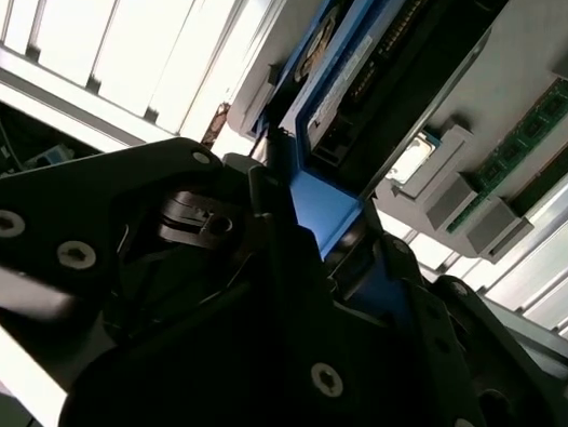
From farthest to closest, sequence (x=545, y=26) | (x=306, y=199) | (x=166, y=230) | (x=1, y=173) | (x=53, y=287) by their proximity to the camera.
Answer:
(x=1, y=173), (x=545, y=26), (x=306, y=199), (x=166, y=230), (x=53, y=287)

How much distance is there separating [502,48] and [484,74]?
1.6cm

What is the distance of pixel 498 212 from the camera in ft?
0.93

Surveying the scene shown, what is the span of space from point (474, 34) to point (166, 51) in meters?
0.19

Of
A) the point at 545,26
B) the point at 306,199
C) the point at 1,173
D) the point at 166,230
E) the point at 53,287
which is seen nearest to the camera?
the point at 53,287

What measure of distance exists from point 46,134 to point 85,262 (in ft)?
4.06

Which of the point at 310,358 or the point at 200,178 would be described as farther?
the point at 200,178

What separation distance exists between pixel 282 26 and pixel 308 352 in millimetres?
209

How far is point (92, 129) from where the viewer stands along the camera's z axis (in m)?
0.27

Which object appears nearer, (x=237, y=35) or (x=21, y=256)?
(x=21, y=256)

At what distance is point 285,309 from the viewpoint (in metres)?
0.07

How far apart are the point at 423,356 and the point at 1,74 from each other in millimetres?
292

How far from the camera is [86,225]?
7.4 cm

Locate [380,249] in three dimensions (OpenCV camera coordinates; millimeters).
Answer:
(27, 10, 122)

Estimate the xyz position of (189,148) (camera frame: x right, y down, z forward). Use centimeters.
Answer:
(-2.5, -1.7, 11.0)

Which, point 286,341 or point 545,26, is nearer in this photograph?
point 286,341

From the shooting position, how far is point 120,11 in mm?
238

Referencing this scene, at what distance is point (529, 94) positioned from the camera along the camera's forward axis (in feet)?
0.82

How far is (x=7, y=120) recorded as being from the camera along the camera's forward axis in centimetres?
110.0

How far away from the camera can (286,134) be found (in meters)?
0.15

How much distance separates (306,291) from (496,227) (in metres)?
0.24

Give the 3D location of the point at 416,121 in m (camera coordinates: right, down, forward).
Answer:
(0.037, -0.026, 0.121)

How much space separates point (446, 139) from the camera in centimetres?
25.8
